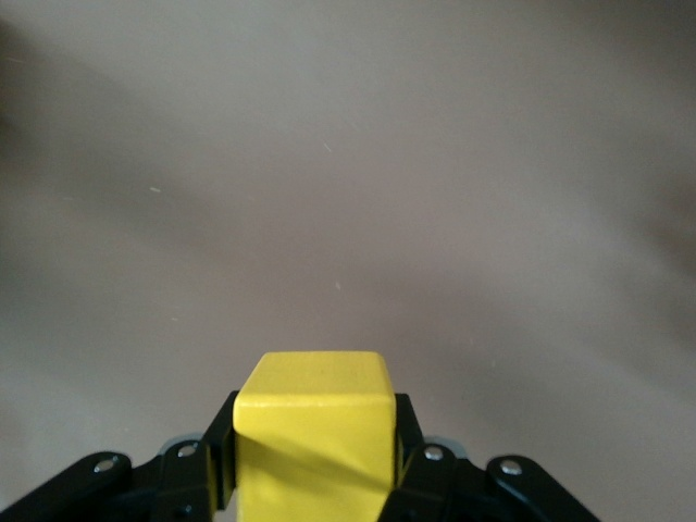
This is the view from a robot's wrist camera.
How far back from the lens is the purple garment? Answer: There isn't a purple garment in this view.
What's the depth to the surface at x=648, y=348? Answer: 44.9 cm
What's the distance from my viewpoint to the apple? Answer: I can't spot any apple.
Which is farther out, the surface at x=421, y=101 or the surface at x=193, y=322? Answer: the surface at x=193, y=322
